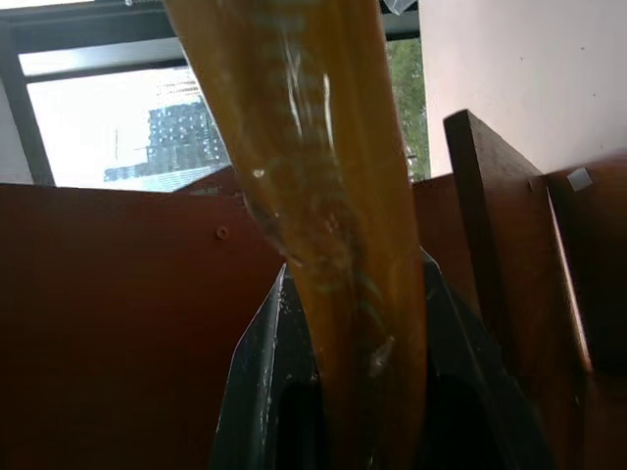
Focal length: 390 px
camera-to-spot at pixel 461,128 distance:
5.7 in
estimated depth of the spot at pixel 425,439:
2.4 in
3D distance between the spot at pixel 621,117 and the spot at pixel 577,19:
3.3 in
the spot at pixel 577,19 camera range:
11.2 in
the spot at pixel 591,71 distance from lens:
11.1 in
